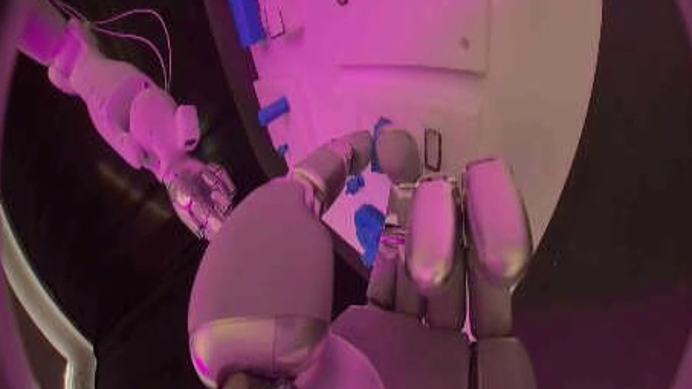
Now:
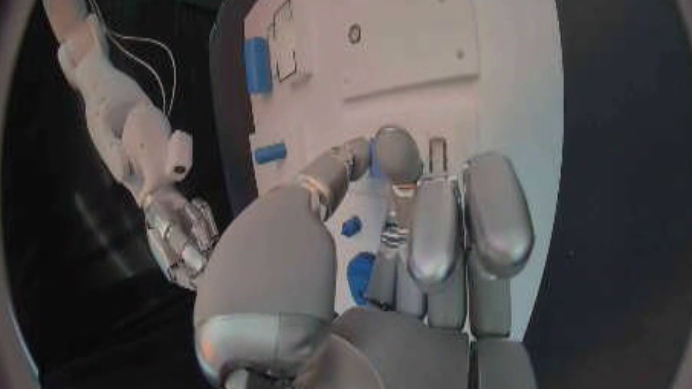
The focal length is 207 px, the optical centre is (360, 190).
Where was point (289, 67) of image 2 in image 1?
[277, 27]
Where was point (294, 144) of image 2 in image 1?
[296, 99]
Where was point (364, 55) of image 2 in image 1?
[354, 21]
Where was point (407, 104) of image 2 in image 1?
[404, 84]
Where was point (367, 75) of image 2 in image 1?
[359, 45]
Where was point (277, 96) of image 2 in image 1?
[273, 48]
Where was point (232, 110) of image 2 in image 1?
[234, 54]
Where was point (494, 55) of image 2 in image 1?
[508, 52]
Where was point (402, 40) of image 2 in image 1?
[396, 11]
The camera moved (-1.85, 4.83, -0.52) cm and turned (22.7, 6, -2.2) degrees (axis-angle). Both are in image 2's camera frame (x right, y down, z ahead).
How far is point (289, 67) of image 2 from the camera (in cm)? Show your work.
Match in image 1: (277, 27)
Lens distortion: too large to triangulate
Estimated depth ≈ 19.5 cm
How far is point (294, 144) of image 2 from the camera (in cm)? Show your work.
Match in image 1: (296, 99)
Lens distortion: too large to triangulate
Estimated depth ≈ 24.3 cm
